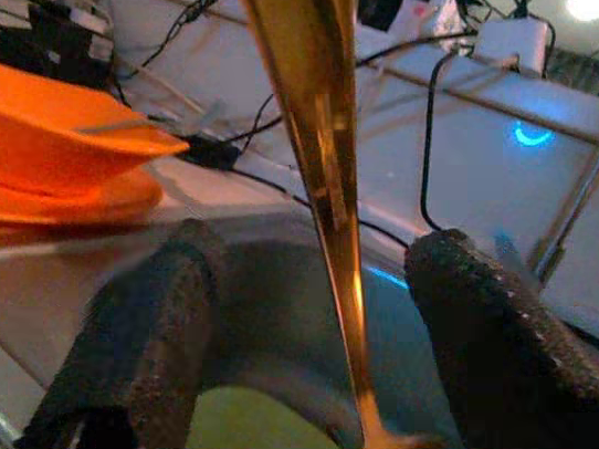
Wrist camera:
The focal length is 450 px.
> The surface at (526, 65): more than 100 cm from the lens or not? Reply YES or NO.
NO
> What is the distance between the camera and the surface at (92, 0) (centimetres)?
Roughly 75 cm.
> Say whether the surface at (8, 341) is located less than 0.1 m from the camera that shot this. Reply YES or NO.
NO
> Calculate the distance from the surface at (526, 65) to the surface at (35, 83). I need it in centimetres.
Approximately 46 cm.
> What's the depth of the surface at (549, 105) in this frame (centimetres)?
Estimated at 45 cm.
